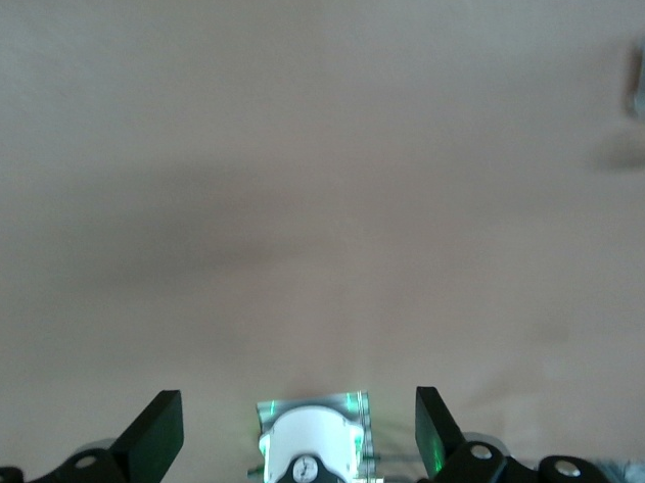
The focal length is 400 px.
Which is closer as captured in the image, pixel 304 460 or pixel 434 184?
pixel 434 184

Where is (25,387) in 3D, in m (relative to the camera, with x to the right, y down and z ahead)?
(-0.488, 0.240, 0.647)

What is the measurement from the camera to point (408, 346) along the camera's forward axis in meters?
0.634

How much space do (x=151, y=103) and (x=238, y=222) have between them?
179mm

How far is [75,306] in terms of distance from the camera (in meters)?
0.589

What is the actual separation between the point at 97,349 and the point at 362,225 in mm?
459

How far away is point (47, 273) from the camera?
56.6 centimetres

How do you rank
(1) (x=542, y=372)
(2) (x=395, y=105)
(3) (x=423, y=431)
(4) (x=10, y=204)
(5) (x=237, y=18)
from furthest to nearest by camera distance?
1. (1) (x=542, y=372)
2. (4) (x=10, y=204)
3. (2) (x=395, y=105)
4. (5) (x=237, y=18)
5. (3) (x=423, y=431)

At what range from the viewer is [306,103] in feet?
1.586

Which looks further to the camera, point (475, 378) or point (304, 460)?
point (475, 378)

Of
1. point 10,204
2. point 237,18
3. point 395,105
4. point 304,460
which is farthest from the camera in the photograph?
point 304,460

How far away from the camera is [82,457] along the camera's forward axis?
0.103m

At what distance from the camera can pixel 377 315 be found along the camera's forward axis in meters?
0.608

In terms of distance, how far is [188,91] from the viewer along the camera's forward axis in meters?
0.475

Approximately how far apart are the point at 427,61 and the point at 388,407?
55.0 cm

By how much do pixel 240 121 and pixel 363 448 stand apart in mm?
610

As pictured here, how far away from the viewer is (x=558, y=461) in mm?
98

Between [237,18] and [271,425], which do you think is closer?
[237,18]

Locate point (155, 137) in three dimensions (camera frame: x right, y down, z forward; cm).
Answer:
(-20.8, -13.0, 49.5)

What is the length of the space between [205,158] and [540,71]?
0.425m

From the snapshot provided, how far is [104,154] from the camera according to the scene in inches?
19.77

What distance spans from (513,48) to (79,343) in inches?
28.93

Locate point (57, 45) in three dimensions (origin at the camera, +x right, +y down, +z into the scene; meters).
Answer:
(-0.301, -0.223, 0.452)
